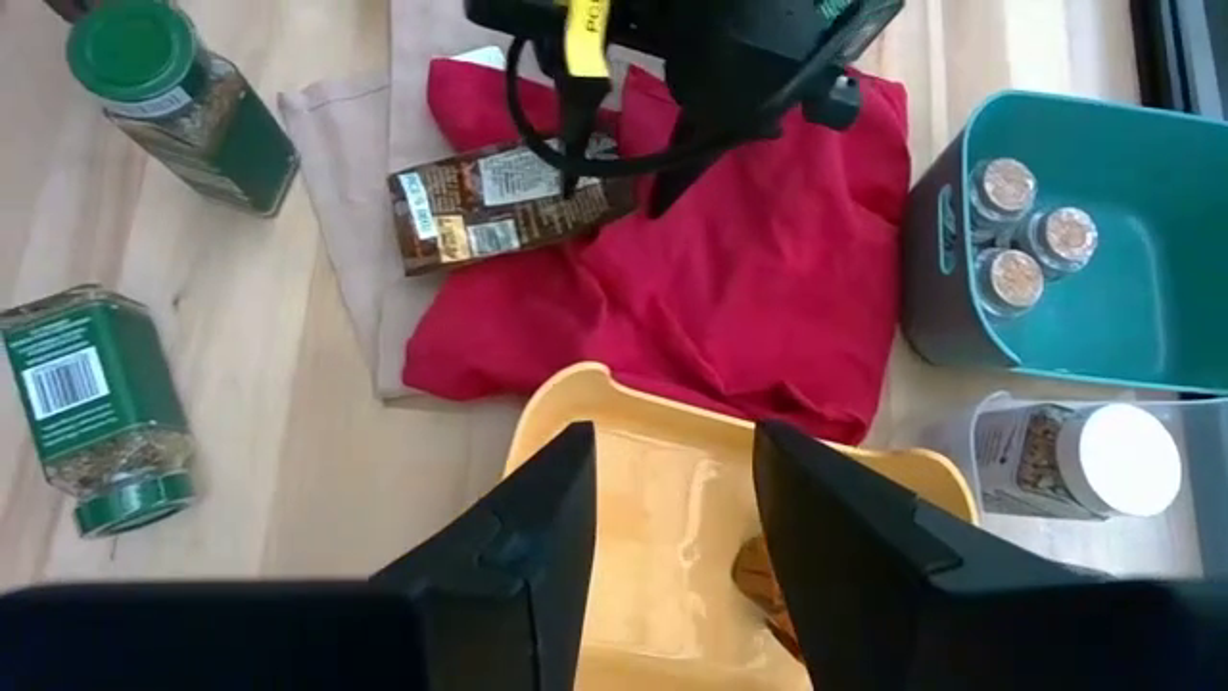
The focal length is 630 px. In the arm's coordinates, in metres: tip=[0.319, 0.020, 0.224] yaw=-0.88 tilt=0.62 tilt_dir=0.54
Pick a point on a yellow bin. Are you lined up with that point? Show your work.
Yellow bin: pixel (676, 632)
Spot straight below the gripper: (587, 491)
Gap right in the image ≈ 0.047 m
Gap up in the image ≈ -0.072 m
Image right, in the arm's axes = (cos(yaw), sin(yaw)) = (cos(-0.88), sin(-0.88)) = (0.637, -0.771)
Image up, in the arm's axes = (-sin(yaw), cos(yaw)) = (0.771, 0.637)
Move = gap right × image right + gap up × image up = 0.047 × (0.637, -0.771) + (-0.072) × (0.771, 0.637) = (-0.026, -0.082) m
Target = tip + move = (0.319, 0.020) + (-0.026, -0.082) = (0.293, -0.062) m
Length of the move = √((-0.026)² + (-0.082)²) = 0.086 m
Lined up (within 0.02 m)? 0.086 ≥ 0.02, so no
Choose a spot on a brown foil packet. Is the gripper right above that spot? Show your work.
Brown foil packet: pixel (480, 204)
Spot straight below the gripper: (587, 491)
Gap right in the image ≈ -0.060 m
Gap up in the image ≈ 0.143 m
Image right, in the arm's axes = (cos(yaw), sin(yaw)) = (cos(-0.88), sin(-0.88)) = (0.637, -0.771)
Image up, in the arm's axes = (-sin(yaw), cos(yaw)) = (0.771, 0.637)
Move = gap right × image right + gap up × image up = -0.060 × (0.637, -0.771) + 0.143 × (0.771, 0.637) = (0.072, 0.137) m
Target = tip + move = (0.319, 0.020) + (0.072, 0.137) = (0.391, 0.157) m
Length of the move = √(0.072² + 0.137²) = 0.155 m
Lined up (within 0.02 m)? 0.155 ≥ 0.02, so no
